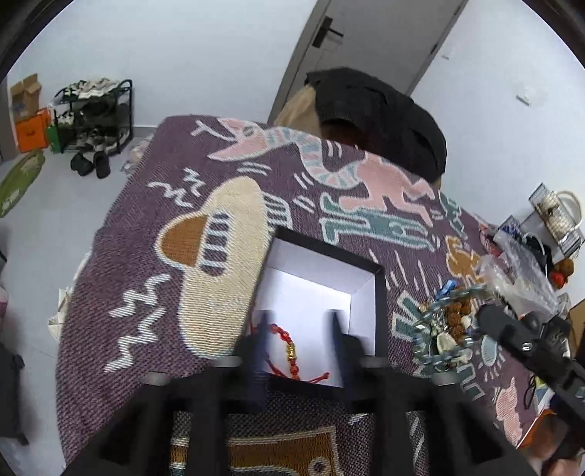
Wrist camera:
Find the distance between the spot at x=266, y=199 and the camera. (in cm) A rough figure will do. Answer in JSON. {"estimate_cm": 29}
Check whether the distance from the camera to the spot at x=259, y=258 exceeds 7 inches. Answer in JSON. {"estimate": true}
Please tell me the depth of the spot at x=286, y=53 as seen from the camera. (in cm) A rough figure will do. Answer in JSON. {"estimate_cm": 114}
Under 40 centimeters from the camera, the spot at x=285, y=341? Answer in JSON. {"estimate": true}
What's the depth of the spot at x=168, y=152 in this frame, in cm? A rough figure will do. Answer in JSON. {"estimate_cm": 28}
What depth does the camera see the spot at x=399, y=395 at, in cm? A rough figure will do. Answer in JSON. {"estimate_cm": 6}
